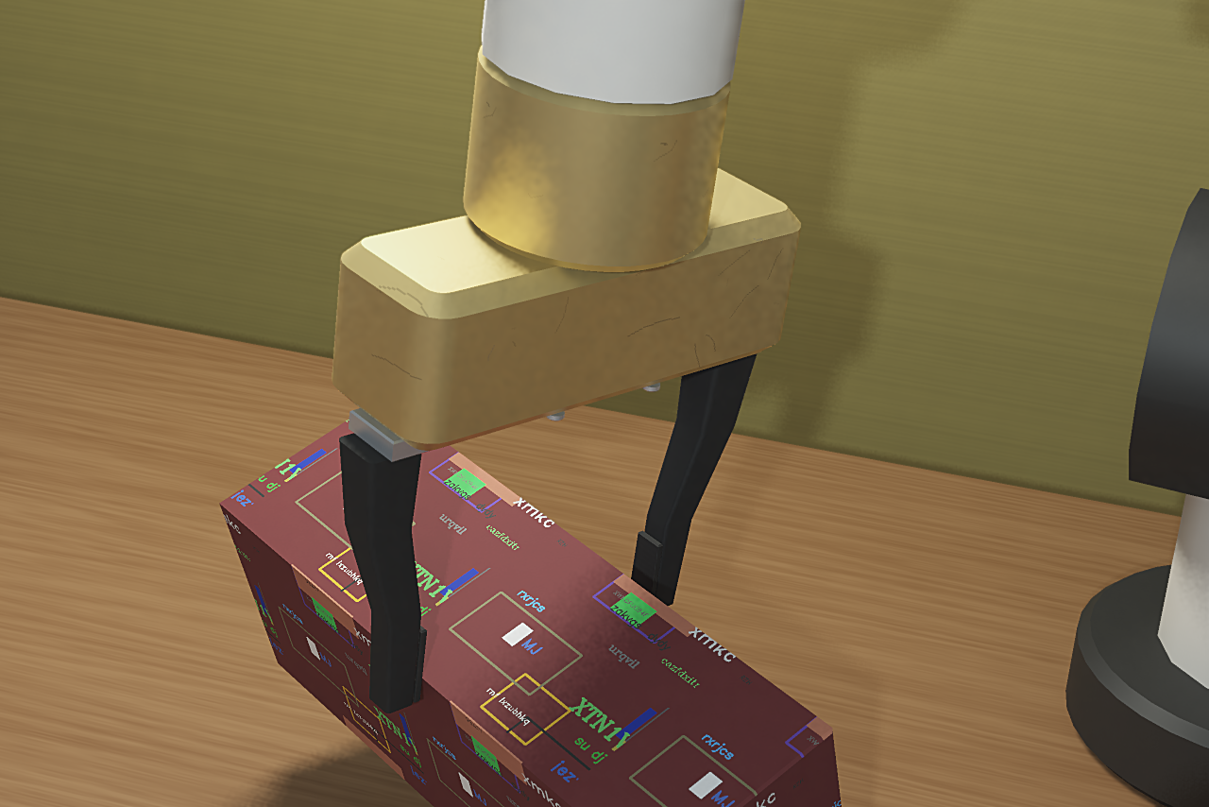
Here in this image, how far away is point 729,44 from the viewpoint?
1.742 feet

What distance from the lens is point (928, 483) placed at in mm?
943

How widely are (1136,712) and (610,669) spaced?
229 mm

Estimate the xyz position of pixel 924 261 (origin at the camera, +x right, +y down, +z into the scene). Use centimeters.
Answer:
(16.1, -7.2, 109.0)

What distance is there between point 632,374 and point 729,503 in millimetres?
350

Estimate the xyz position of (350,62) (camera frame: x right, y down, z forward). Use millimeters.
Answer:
(-133, -179, 1138)

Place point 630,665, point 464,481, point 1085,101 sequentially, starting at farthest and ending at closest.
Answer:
point 1085,101 → point 464,481 → point 630,665

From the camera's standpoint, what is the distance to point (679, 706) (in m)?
0.58

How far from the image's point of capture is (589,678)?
0.59 m

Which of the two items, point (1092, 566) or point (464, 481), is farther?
point (1092, 566)

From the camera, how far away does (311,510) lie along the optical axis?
0.66 metres

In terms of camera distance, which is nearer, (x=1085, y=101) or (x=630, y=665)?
(x=630, y=665)

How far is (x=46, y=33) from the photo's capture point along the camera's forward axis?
118.3 cm

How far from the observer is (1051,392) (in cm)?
109.8

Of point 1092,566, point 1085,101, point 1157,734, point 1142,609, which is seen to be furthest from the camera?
point 1085,101

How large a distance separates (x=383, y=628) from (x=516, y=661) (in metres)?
0.04

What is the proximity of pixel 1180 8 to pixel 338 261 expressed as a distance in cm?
46.4

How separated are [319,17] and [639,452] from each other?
13.02 inches

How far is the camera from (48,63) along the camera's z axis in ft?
3.91

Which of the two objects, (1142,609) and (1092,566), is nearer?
(1142,609)

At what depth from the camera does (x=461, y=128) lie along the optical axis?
3.722 ft

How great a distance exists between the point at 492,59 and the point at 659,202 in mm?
54

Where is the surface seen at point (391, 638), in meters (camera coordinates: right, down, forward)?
(-0.057, 0.063, 0.581)
